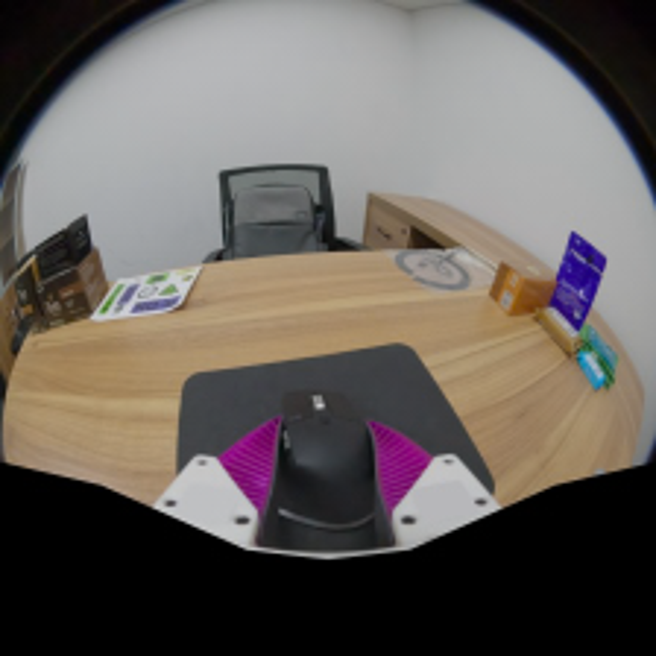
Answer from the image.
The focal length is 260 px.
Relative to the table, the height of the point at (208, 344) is 0 mm.
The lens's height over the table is 199 mm.
